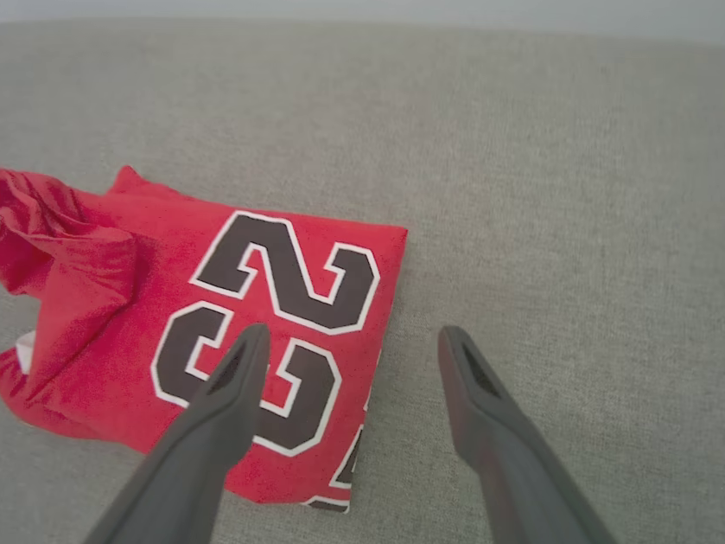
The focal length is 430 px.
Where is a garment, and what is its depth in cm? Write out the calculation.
Position in the image: (154, 266)
Opposite edges: (145, 450), (201, 200)
Apparent size = sqrt((201 - 145)^2 + (450 - 200)^2) = 256 px
True size: about 12.0 cm
Depth = focal length * true size / apparent size = 430 * 12.0 / 256 = 20.2 cm
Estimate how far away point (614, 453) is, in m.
0.180
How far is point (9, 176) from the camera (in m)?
0.217
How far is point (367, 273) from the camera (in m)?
0.186
